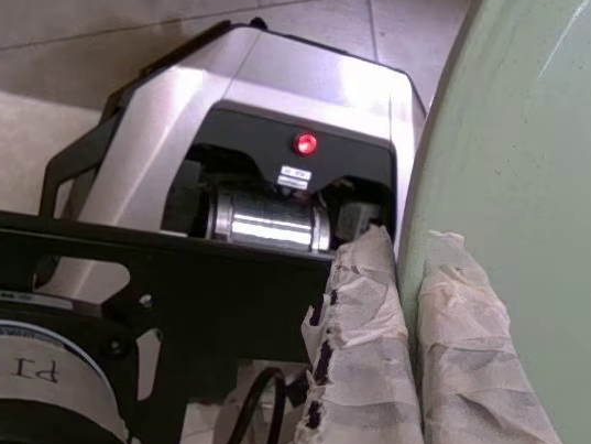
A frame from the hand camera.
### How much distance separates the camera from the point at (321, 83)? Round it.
92 centimeters

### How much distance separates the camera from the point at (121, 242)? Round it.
29 centimeters

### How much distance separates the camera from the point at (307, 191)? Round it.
97 centimeters

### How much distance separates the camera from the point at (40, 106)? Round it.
106 centimeters

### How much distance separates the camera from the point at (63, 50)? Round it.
105 centimeters

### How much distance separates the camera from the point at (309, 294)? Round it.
31 centimeters

